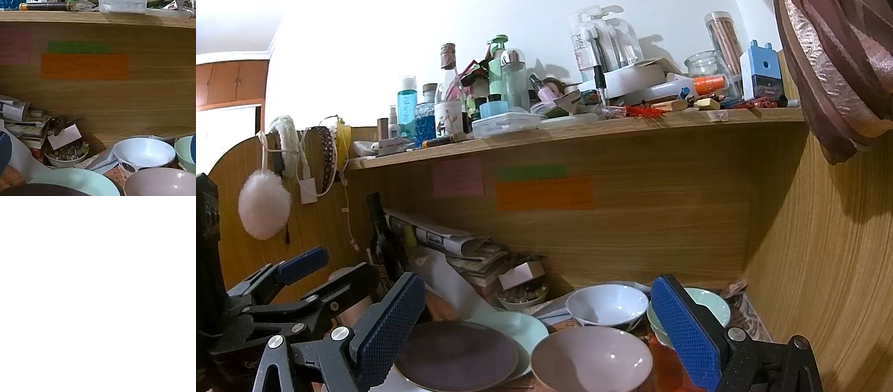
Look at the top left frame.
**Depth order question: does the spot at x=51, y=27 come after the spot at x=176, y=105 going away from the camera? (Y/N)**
N

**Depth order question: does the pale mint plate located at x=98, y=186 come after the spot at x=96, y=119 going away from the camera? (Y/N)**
N

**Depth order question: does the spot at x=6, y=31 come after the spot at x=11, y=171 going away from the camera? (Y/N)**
Y

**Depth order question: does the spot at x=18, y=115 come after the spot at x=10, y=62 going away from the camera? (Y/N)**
N

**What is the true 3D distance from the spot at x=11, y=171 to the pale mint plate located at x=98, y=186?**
about 17.6 centimeters

